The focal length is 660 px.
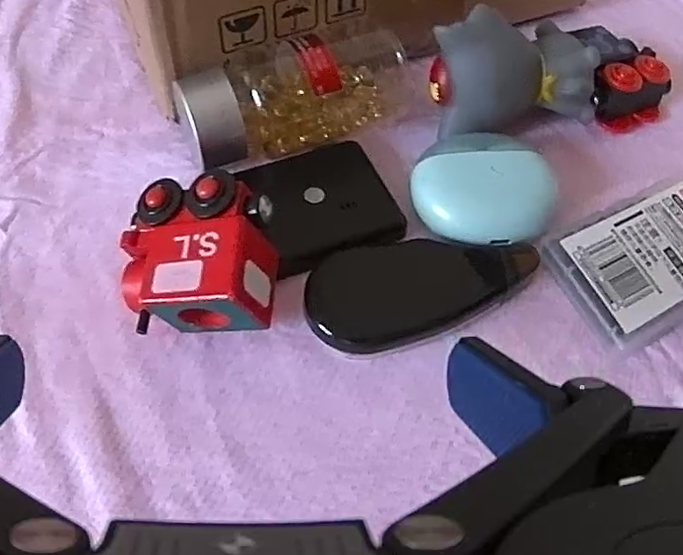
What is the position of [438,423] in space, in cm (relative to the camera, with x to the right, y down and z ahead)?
(3.2, 4.8, 20.9)

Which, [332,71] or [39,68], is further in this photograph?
[39,68]

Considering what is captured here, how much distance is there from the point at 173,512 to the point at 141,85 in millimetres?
205

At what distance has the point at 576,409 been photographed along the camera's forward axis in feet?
0.30

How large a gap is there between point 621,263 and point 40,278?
0.22m

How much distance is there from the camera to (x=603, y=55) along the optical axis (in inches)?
10.93

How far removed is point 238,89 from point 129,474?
0.14m

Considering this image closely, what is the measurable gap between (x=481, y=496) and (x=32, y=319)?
0.654ft

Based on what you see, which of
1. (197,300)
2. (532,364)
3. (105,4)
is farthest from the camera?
(105,4)

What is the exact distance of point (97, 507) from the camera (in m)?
0.19

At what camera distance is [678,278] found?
22.9 cm

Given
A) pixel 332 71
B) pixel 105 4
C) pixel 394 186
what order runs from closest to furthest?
1. pixel 332 71
2. pixel 394 186
3. pixel 105 4

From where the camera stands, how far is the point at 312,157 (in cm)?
26.2

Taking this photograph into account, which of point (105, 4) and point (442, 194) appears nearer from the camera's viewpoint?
point (442, 194)

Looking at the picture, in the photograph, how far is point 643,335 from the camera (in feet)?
0.74

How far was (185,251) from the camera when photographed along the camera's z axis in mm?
206

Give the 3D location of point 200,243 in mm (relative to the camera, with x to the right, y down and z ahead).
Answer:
(-44, -11, 205)

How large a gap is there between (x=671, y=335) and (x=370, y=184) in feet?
0.43

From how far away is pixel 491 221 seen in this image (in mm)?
235

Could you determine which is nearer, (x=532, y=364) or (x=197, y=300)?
(x=197, y=300)

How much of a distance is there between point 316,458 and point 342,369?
0.03 meters

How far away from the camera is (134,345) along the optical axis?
22.1cm

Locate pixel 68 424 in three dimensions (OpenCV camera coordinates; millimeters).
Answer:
(-89, 51, 203)
